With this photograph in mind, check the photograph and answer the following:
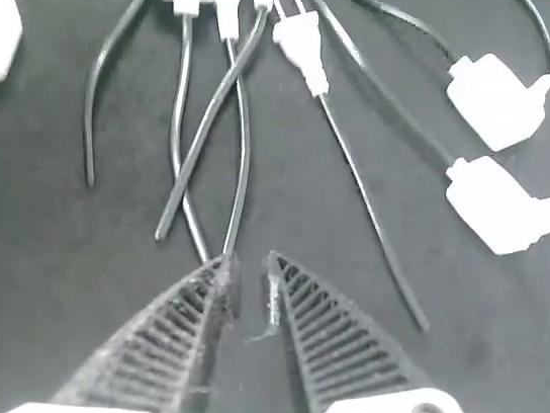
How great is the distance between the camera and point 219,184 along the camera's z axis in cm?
21.5

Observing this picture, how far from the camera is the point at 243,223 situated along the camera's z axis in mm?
214

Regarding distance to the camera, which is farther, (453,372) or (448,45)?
(448,45)

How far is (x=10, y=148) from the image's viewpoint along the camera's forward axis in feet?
0.632

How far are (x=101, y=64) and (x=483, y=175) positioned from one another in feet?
0.661

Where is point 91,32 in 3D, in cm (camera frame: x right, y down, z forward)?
(-8.5, -8.0, 21.5)

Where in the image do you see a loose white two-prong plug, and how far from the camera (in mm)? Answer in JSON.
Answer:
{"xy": [300, 42], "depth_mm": 239}

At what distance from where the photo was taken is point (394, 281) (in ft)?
0.750

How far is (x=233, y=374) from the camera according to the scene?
0.641 feet

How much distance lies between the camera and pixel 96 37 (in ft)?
0.706

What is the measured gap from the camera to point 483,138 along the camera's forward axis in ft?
0.871

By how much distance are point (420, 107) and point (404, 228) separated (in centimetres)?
7.2

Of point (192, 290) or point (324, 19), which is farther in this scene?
point (324, 19)

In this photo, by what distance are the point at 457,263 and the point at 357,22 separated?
0.145 m

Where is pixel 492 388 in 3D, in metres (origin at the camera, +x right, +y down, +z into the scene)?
(0.109, 0.091, 0.230)

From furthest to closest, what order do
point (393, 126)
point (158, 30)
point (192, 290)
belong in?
point (393, 126), point (158, 30), point (192, 290)

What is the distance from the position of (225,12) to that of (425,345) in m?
0.191

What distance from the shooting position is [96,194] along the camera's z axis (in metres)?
0.198
